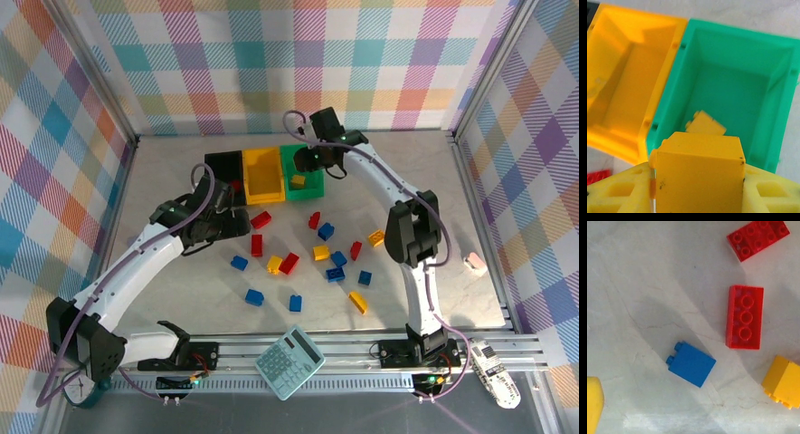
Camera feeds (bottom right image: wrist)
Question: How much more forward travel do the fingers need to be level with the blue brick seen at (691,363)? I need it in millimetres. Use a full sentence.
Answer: Along where the gripper points, the separation between its tips and the blue brick seen at (691,363) is 124 millimeters.

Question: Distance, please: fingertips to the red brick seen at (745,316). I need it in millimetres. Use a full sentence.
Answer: The separation between the fingertips and the red brick seen at (745,316) measures 165 millimeters.

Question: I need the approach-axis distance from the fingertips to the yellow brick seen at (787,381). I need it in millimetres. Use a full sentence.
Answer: Measured along the approach axis, the fingertips are short of the yellow brick seen at (787,381) by 116 millimeters.

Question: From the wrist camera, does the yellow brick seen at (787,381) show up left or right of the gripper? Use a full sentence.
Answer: The side of the gripper that the yellow brick seen at (787,381) is on is the right.

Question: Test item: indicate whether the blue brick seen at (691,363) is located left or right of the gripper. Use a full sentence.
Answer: Relative to my fingers, the blue brick seen at (691,363) is on my left.

